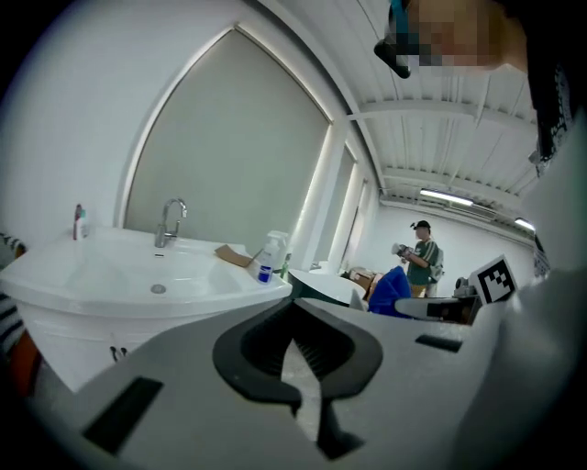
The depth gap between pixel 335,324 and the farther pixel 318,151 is 1.51m.
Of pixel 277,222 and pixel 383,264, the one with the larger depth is pixel 383,264.
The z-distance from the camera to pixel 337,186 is 2.08m.
